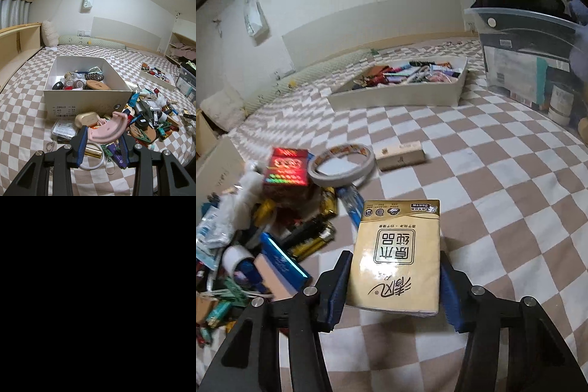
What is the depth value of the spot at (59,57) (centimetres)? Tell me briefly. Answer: 44.2 centimetres, roughly.
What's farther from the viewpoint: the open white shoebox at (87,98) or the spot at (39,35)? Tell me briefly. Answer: The farther one is the spot at (39,35).
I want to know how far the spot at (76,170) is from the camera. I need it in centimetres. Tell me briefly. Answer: Roughly 18.1 centimetres.
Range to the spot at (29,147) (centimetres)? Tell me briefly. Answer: I'd say 19.1 centimetres.
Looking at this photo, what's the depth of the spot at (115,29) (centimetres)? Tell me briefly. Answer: I'd estimate 108.0 centimetres.
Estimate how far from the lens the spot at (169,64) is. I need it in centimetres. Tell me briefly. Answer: I'd estimate 116.0 centimetres.
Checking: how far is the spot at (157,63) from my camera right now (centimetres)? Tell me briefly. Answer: Looks like 104.0 centimetres.
